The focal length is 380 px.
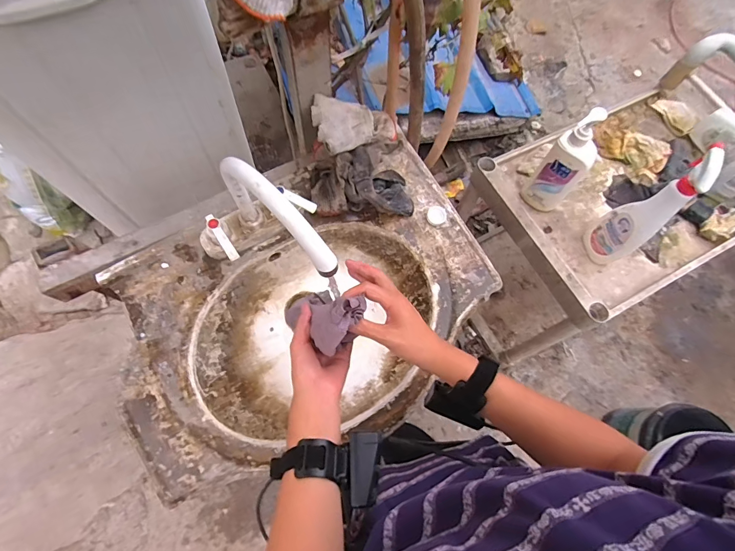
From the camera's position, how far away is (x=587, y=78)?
1.736 m

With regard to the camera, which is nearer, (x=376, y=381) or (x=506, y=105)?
(x=376, y=381)

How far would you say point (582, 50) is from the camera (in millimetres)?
1777

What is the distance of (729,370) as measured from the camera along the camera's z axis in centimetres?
135.1

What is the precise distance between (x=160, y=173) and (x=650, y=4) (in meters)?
2.393

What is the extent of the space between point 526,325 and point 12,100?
1407 millimetres

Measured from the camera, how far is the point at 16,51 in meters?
0.558

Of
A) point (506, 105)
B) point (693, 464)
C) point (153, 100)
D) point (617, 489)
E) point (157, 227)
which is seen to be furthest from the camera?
point (506, 105)

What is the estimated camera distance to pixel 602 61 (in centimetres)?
175.7

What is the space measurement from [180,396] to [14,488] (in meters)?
1.019

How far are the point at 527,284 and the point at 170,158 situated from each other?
1.192m

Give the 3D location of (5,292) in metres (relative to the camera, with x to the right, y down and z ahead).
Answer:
(-1.278, 0.061, 1.358)

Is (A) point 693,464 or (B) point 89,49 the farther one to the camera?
(B) point 89,49

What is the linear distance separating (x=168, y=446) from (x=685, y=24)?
104.59 inches

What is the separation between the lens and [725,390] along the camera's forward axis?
52.71 inches

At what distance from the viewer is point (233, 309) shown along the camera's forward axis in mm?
641

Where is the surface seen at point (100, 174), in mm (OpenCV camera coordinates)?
(-574, -216, 826)

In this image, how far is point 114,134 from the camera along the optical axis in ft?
2.484

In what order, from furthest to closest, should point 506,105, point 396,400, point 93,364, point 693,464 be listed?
point 506,105, point 93,364, point 396,400, point 693,464

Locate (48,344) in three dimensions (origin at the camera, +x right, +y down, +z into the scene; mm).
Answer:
(-1045, 226, 1261)

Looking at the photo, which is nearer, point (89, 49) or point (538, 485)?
point (538, 485)

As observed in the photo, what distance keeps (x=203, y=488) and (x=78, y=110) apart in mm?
671

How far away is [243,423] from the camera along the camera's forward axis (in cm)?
57.3
